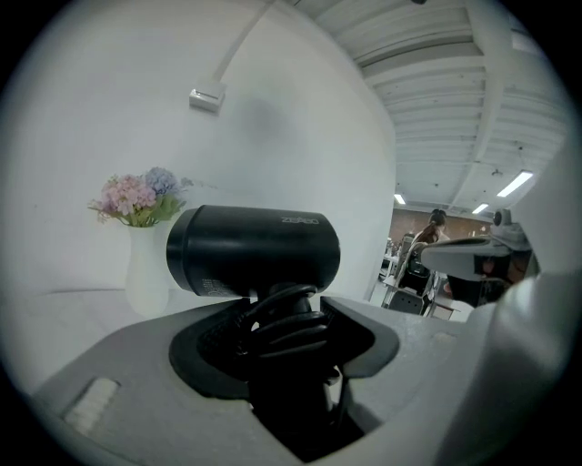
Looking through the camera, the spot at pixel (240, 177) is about 40 cm away.
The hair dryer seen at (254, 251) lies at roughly 10 cm from the camera.
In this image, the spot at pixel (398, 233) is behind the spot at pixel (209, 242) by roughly 561 cm.
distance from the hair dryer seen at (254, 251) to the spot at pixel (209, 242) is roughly 3 cm
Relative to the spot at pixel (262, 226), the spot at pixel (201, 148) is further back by 21 cm.
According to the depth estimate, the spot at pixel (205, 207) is 10 cm from the camera.
